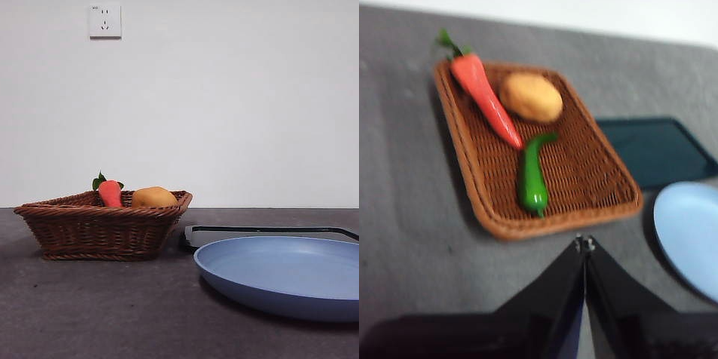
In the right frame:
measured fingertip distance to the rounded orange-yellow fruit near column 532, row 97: 37 cm
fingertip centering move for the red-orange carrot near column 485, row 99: left 13 cm, then up 1 cm
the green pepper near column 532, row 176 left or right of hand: left
